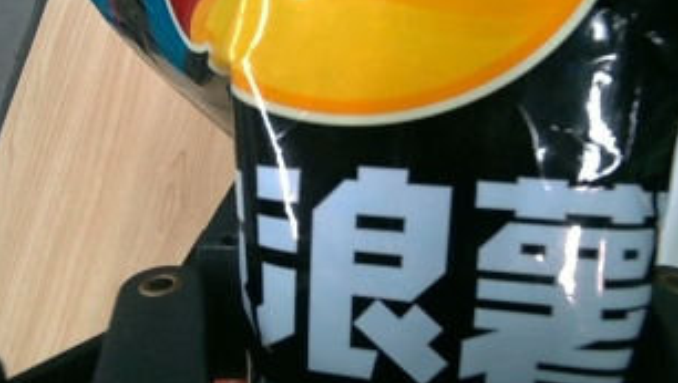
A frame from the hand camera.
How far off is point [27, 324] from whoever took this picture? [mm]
approx. 481 mm
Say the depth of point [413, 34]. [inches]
approx. 2.4 in
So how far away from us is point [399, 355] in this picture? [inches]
approx. 2.6 in
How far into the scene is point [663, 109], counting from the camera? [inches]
approx. 2.3 in
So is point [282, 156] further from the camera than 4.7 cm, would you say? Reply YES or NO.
YES
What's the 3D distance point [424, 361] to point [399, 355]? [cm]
approx. 0.3 cm
